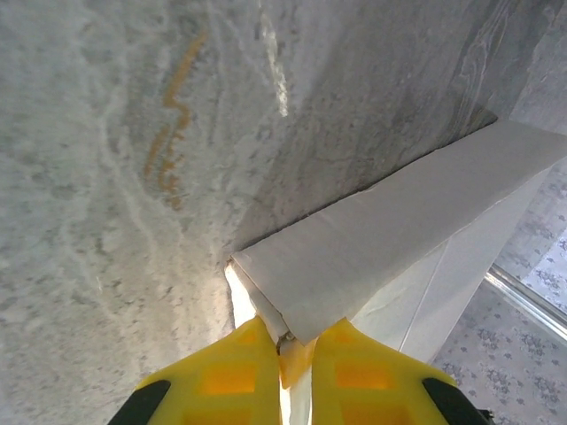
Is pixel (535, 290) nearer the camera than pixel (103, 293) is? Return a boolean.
False
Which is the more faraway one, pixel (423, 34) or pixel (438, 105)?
Pixel (438, 105).
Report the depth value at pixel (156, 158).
6.2 centimetres.
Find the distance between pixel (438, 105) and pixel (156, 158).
8.8 centimetres.
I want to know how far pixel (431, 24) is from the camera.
8.4 centimetres.
